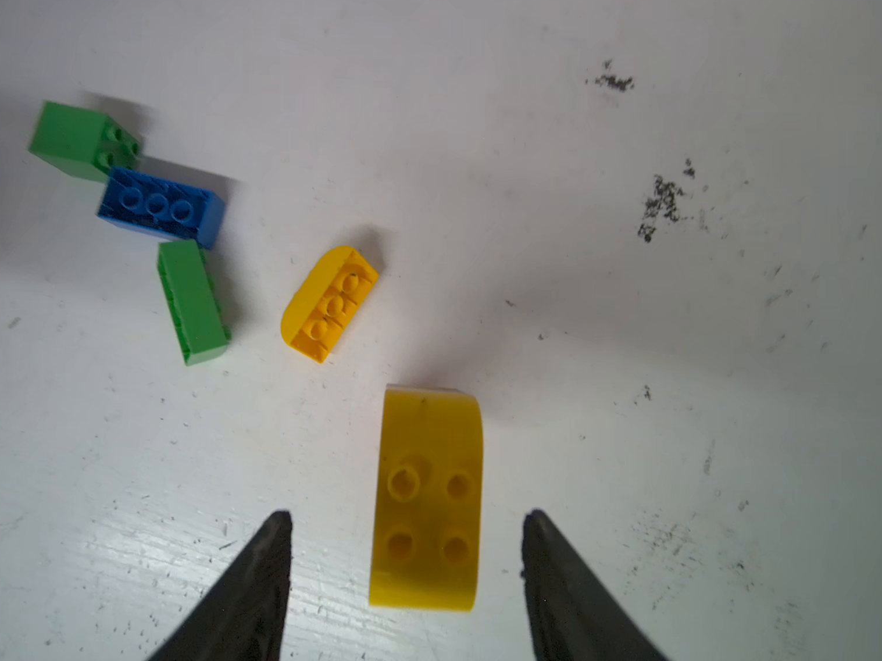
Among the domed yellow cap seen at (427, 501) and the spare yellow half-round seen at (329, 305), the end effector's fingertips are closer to the domed yellow cap.
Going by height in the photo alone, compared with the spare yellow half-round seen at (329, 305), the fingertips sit lower.
